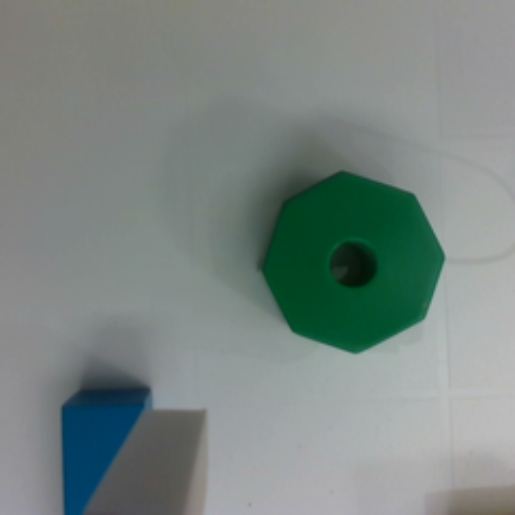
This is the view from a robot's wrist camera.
**Could you tell me the width of the green octagonal block at x=352, y=265?**
5.8 centimeters

**Quick one: depth of the blue block at x=99, y=417?**
23.2 centimeters

**What depth would a depth sensor at the camera report for the green octagonal block at x=352, y=265?**
24.7 centimeters

